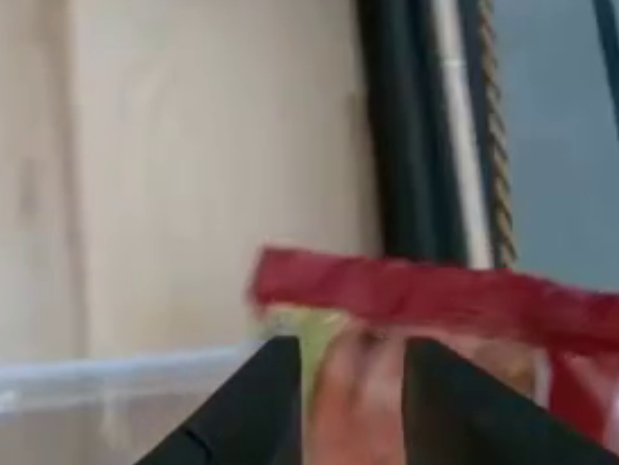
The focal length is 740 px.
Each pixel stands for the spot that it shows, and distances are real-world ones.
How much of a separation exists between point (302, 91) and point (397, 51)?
0.108 ft

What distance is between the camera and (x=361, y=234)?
0.214 m

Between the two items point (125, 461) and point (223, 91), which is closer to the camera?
point (125, 461)

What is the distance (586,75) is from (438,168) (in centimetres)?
167.4

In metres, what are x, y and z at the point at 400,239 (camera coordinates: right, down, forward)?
(0.026, 0.002, 0.213)

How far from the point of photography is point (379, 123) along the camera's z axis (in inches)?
8.79

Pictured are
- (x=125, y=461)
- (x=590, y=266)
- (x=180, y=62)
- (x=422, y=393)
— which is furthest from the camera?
(x=590, y=266)

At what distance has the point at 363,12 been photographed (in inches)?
9.12

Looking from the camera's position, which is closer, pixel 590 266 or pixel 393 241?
pixel 393 241

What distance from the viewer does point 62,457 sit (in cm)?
16.2

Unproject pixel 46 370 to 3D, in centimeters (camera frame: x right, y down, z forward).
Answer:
(-6.0, 3.1, 16.4)

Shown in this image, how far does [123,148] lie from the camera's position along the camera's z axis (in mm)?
184

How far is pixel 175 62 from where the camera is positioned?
19.6cm

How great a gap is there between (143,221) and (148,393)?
42mm

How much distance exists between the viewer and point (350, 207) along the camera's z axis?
0.215 metres

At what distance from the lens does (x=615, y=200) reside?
1700 mm
